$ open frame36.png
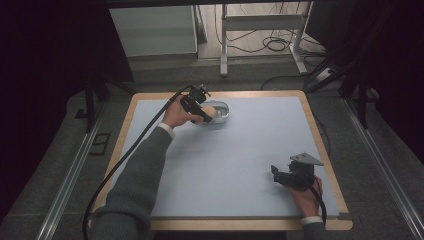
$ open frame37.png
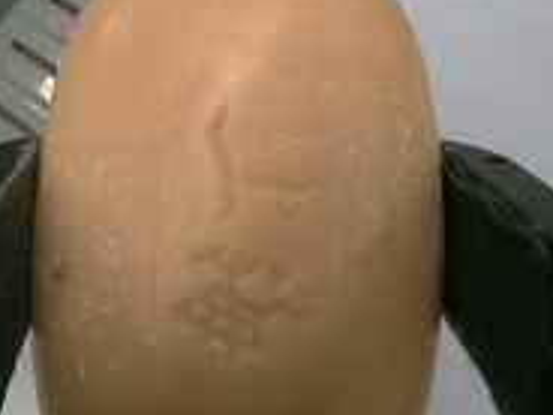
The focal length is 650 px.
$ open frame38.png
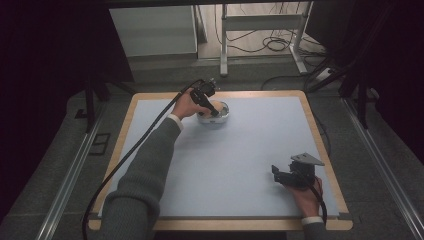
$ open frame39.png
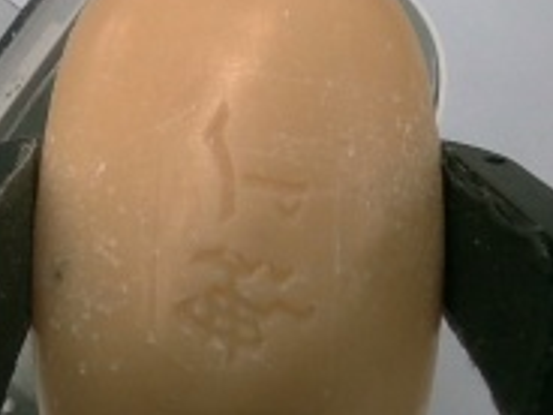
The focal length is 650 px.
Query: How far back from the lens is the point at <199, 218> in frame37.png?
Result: roughly 0.075 metres
